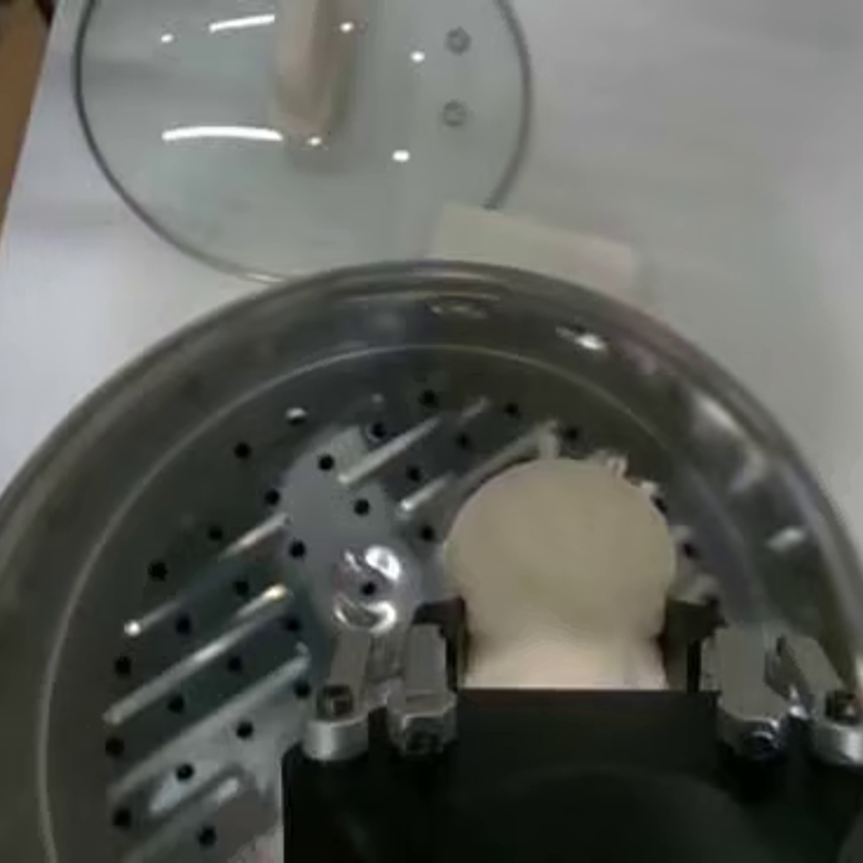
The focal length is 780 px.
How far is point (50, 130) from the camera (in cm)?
48.3
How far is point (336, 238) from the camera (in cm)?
48.9
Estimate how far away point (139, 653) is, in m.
0.28
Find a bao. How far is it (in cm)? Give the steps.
Position in the image: (556, 571)
Edge pixels: (446, 567), (676, 567)
Size in the image = 676 - 446 = 230 px
Real size: about 6.9 cm
Distance = focal length * real size / size in the image = 780 * 6.9 / 230 = 23.4 cm
